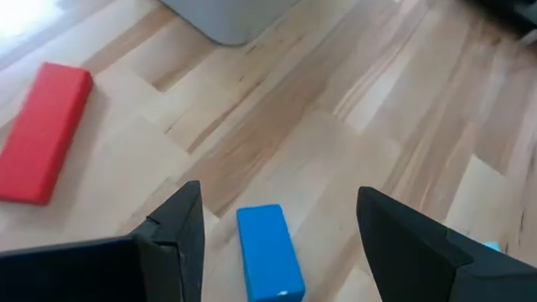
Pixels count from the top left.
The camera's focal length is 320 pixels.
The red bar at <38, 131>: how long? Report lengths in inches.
3.6 inches
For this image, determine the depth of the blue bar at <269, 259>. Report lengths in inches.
7.3 inches
